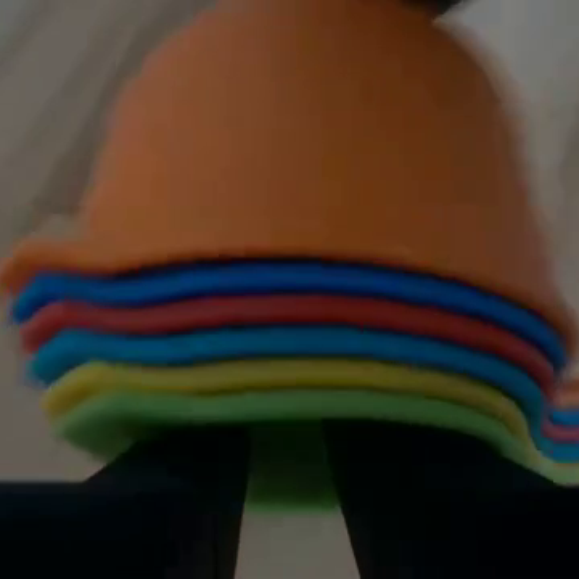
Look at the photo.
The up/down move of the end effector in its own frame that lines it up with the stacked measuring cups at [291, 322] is 2.9cm up.
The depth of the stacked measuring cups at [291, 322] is 6.8cm.
